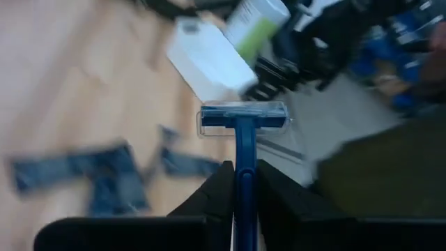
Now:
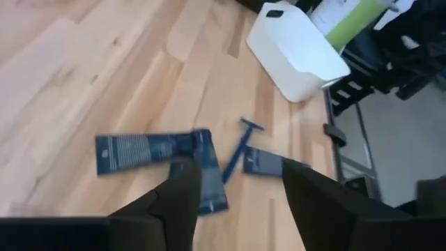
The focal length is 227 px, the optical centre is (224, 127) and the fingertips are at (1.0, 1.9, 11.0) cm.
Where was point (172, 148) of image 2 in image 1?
[92, 164]
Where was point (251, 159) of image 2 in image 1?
[169, 161]
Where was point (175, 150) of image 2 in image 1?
[95, 165]
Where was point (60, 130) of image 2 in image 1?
out of view
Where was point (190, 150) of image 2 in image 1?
[109, 162]
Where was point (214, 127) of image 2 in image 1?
[133, 138]
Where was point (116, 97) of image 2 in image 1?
[32, 119]
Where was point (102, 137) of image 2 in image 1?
[22, 165]
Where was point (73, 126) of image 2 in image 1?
out of view
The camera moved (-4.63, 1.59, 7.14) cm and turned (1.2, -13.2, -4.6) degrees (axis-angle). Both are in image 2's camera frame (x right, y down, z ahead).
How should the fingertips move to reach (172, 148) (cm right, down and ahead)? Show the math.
Match in image 1: (92, 164)
Lens distortion: small
Corrected for the turn = (92, 164) rotated by (-1.2, 13.2, 4.6) degrees = (152, 157)
Shift in x = 152 - 172 = -20 px
Pixels from centre = 152 - 224 = -72 px
Depth = (focal length * move right - pixels from centre * move ahead) / shift = (227 * (-4.63) - (-72) * 7.14) / (-20) = (-1051.01 - (-514.08)) / (-20) = -536.93 / (-20) = 26.8 cm
Right of the camera = (x - centre x) * depth / focal length = (172 - 224) * 26.8 / 227 = -6.1 cm
Down from the camera = (y - centre y) * depth / focal length = (148 - 127) * 26.8 / 227 = 2.5 cm
Offset = (right, down, depth) - fingertips = (-6.1, 2.5, 26.8) - (1.0, 1.9, 11.0) = (-7.1, 0.6, 15.8) cm
Between the fingers? no
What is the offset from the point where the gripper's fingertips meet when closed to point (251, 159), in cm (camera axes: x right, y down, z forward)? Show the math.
Match in image 1: (169, 161)
Lens distortion: small
Corrected for the turn = (169, 161) rotated by (-1.2, 13.2, 4.6) degrees = (220, 162)
Shift in x = 220 - 251 = -31 px
Pixels from centre = 220 - 224 = -4 px
Depth = (focal length * move right - pixels from centre * move ahead) / shift = (227 * (-4.63) - (-4) * 7.14) / (-31) = (-1051.01 - (-28.56)) / (-31) = -1022.45 / (-31) = 33.0 cm
Right of the camera = (x - centre x) * depth / focal length = (251 - 224) * 33.0 / 227 = 3.9 cm
Down from the camera = (y - centre y) * depth / focal length = (159 - 127) * 33.0 / 227 = 4.7 cm
Offset = (right, down, depth) - fingertips = (3.9, 4.7, 33.0) - (1.0, 1.9, 11.0) = (2.9, 2.8, 22.0) cm
Between the fingers? no
